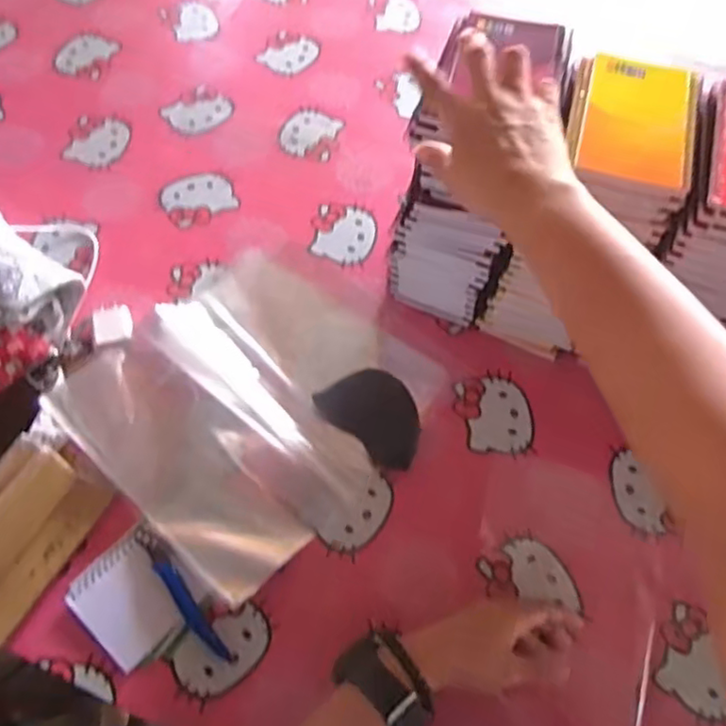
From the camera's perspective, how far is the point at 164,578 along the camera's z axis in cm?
52.8

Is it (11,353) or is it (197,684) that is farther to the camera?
(11,353)

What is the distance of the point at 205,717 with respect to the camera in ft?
1.616

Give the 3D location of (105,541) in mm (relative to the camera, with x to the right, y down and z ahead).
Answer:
(-220, 152, 545)

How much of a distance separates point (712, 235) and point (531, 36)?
211mm

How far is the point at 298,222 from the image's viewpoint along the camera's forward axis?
28.06 inches

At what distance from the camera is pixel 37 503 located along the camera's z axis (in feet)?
1.686

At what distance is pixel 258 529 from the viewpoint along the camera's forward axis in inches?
21.75

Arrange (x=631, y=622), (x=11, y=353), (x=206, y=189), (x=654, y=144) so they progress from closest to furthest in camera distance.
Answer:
(x=654, y=144), (x=631, y=622), (x=11, y=353), (x=206, y=189)

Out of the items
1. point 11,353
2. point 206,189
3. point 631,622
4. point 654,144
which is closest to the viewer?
point 654,144

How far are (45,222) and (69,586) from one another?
15.36 inches

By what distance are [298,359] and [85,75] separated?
0.499 meters

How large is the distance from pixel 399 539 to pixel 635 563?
202 mm

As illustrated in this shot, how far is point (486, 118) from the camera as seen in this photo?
403mm

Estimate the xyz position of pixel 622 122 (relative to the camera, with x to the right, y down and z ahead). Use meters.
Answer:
(0.197, -0.183, 0.485)

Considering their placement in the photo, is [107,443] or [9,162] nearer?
[107,443]

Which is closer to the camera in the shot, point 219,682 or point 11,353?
point 219,682

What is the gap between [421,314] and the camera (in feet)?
2.187

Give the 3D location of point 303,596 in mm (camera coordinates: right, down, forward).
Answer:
(-50, 196, 536)

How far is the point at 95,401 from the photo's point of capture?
581 mm

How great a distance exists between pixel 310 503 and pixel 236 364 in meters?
0.154

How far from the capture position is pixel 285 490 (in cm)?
57.3

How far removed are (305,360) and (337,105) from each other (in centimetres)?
36.7
